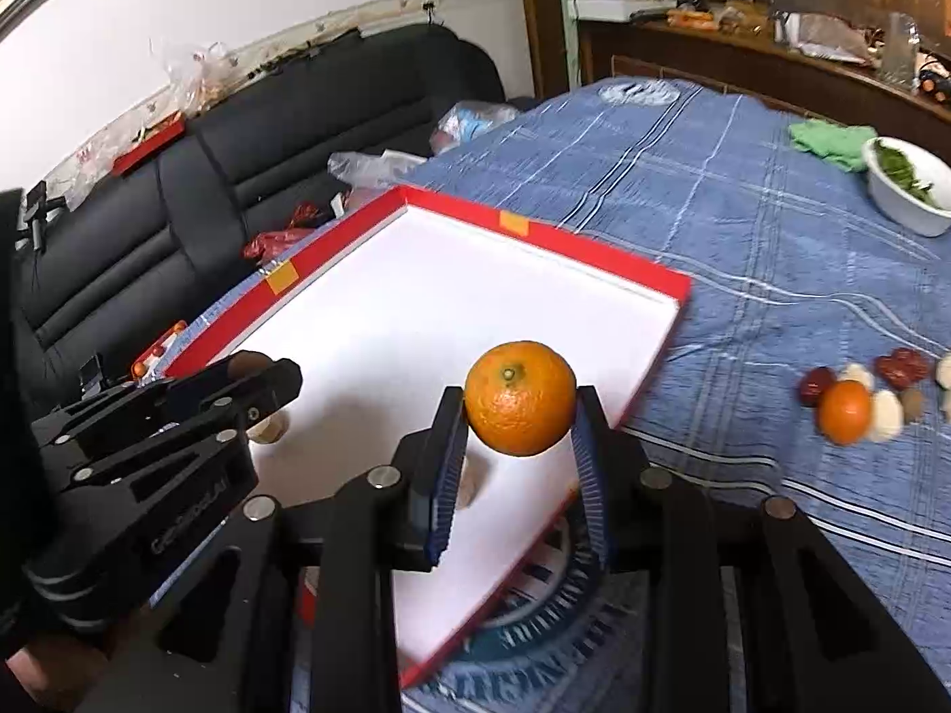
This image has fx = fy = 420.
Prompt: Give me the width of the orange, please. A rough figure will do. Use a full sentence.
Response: A gripper closing on the orange needs an opening of about 3 centimetres.

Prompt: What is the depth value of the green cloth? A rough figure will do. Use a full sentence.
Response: In camera coordinates, the green cloth has a depth of 41 centimetres.

